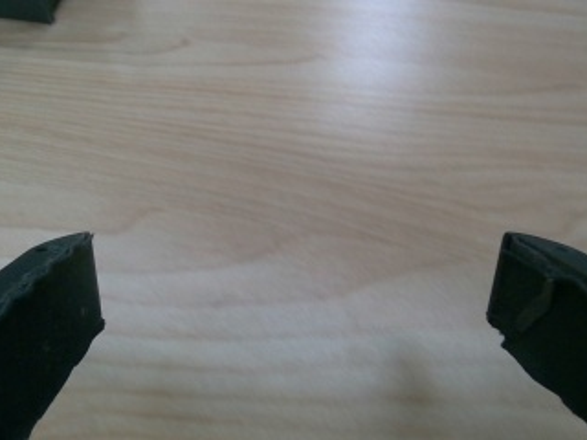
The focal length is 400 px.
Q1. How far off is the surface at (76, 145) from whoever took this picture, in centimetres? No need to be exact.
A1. 16 cm

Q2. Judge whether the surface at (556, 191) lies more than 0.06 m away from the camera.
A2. yes

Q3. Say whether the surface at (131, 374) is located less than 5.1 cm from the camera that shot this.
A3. no

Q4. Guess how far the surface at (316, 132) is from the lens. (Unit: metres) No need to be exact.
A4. 0.17 m

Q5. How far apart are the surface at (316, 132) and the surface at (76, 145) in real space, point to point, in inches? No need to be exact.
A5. 4 in

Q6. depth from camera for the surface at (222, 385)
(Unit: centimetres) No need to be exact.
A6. 11 cm

